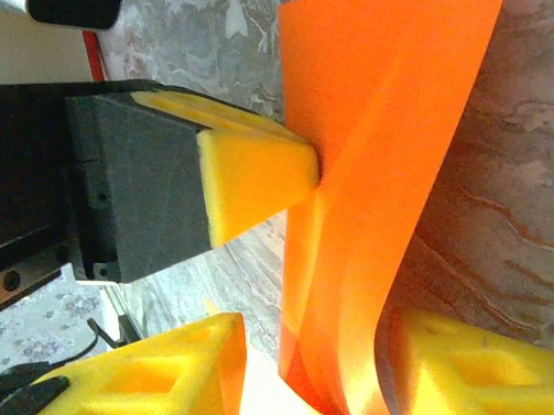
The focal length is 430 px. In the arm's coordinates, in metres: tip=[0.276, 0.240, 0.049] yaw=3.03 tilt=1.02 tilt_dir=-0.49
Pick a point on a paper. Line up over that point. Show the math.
Paper: at (383, 52)
Going straight down, the gripper lands at: (427, 292)
Gap right in the image ≈ -0.010 m
Gap up in the image ≈ 0.062 m
Image right, in the arm's axes = (cos(yaw), sin(yaw)) = (cos(3.03), sin(3.03)) = (-0.994, 0.111)
Image up, in the arm's axes = (-sin(yaw), cos(yaw)) = (-0.111, -0.994)
Move = gap right × image right + gap up × image up = -0.010 × (-0.994, 0.111) + 0.062 × (-0.111, -0.994) = (0.003, -0.063) m
New position = tip + move = (0.276, 0.240) + (0.003, -0.063) = (0.279, 0.177) m
Distance to move = √(0.003² + (-0.063)²) = 0.063 m
Lined up before moving (within 0.02 m)? 0.063 ≥ 0.02, so no
